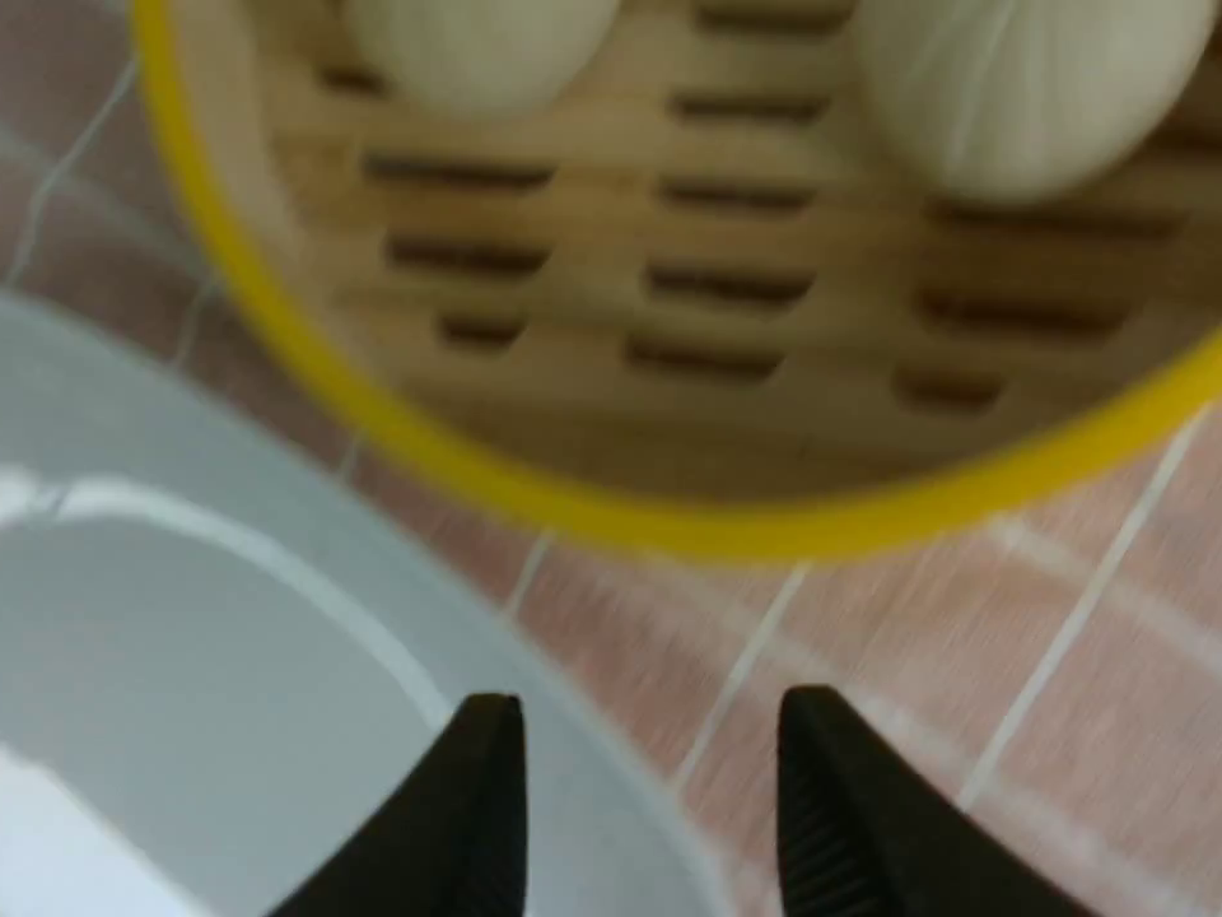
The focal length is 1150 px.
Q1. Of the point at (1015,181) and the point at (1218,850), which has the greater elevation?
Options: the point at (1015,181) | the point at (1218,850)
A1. the point at (1015,181)

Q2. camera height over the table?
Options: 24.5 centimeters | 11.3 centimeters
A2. 24.5 centimeters

